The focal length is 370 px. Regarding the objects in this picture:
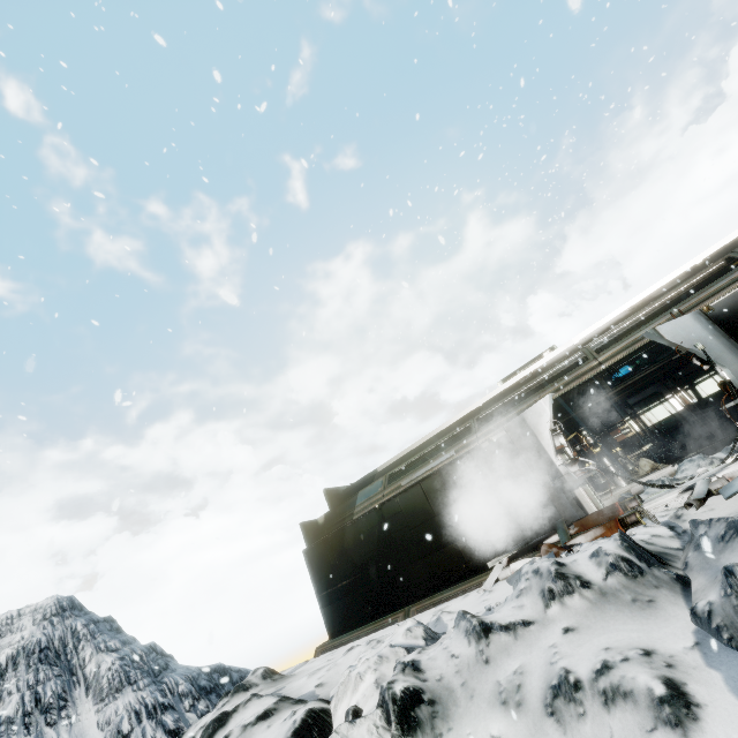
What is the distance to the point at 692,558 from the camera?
4.62 metres

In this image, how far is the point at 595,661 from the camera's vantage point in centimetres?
368

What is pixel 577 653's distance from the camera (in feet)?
13.1

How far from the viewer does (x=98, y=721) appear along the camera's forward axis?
8820 millimetres

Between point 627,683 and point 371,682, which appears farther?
point 371,682

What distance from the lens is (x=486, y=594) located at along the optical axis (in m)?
7.56

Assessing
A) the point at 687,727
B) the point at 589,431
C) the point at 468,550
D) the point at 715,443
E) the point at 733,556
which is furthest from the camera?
the point at 589,431

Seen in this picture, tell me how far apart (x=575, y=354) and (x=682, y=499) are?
13.7ft

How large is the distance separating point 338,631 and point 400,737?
26.5 feet

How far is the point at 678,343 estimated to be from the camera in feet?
23.9

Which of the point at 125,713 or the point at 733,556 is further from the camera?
the point at 125,713

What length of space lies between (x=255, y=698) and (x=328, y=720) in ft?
11.1

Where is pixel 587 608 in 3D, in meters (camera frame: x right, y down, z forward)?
(2.69, 2.95, 4.55)

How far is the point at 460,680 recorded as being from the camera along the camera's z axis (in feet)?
15.1

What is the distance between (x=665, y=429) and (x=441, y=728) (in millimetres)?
14693

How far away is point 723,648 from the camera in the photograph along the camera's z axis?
338 cm

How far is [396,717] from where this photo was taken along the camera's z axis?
439 cm

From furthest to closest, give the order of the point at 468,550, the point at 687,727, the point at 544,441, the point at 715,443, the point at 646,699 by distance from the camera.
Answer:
the point at 715,443 > the point at 468,550 > the point at 544,441 > the point at 646,699 > the point at 687,727

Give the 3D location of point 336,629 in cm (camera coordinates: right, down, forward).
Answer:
(-101, 800, 1136)

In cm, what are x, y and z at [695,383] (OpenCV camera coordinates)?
(1235, 54, 1394)

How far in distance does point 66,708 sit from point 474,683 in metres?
10.7

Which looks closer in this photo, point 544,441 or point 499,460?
point 544,441

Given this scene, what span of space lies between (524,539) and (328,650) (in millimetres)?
6515
